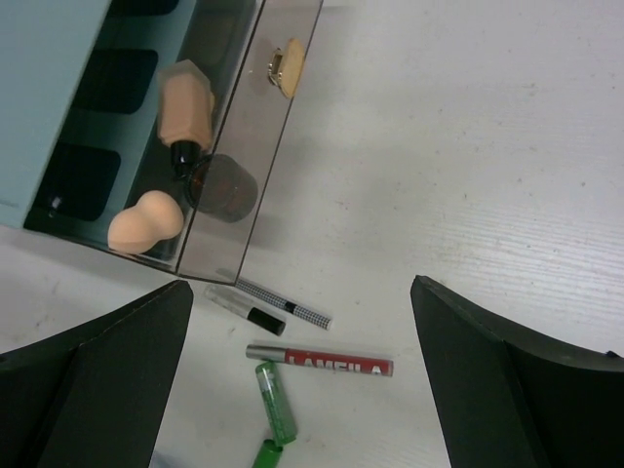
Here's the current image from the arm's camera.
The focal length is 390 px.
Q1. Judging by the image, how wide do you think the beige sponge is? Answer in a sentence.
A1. The physical width of the beige sponge comes out to 3.3 cm.

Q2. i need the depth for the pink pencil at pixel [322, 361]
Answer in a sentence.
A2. Looking through the camera, the pink pencil at pixel [322, 361] is about 32.6 cm away.

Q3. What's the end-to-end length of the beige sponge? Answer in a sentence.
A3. The actual length of the beige sponge is close to 5.5 cm.

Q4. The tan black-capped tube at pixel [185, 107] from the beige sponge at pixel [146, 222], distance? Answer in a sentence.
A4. The actual distance between the tan black-capped tube and the beige sponge is close to 9.7 cm.

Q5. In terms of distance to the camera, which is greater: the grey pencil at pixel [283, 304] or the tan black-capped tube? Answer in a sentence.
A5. Of the grey pencil at pixel [283, 304] and the tan black-capped tube, the one sitting further away is the grey pencil.

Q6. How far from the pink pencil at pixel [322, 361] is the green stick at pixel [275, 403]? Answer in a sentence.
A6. Taking depth into account, the green stick and the pink pencil at pixel [322, 361] are 5.5 cm apart.

